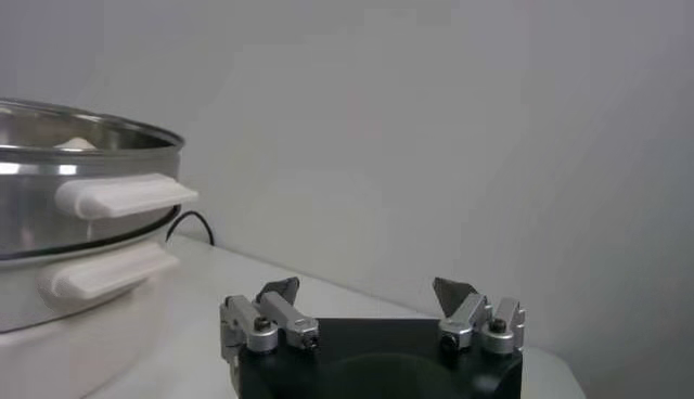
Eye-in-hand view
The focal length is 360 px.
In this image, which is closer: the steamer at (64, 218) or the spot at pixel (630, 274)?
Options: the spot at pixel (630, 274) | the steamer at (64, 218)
the steamer at (64, 218)

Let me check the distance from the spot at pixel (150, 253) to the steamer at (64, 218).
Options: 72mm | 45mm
72mm

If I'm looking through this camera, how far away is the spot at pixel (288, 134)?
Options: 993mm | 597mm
597mm

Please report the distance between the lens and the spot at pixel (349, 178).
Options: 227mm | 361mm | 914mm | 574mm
574mm

